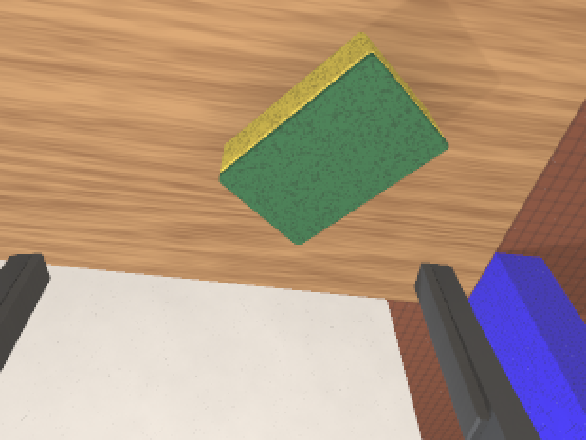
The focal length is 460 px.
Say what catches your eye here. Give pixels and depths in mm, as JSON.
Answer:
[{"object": "sponge", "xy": [330, 143], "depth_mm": 236}]

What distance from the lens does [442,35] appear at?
0.782 feet

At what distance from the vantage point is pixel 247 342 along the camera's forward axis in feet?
1.668

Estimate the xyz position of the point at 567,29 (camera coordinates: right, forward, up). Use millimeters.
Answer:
(143, 239, 100)

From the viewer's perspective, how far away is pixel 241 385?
47.1 cm

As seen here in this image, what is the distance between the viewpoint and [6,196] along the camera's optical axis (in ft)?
0.977

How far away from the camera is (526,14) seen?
23.3 centimetres

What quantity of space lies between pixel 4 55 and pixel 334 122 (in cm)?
18.2

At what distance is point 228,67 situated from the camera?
245 mm

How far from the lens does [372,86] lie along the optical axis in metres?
0.216

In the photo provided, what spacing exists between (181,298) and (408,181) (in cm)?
33.1

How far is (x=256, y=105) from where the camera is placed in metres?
0.261

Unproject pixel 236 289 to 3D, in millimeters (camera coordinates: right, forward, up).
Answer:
(-69, 560, -82)
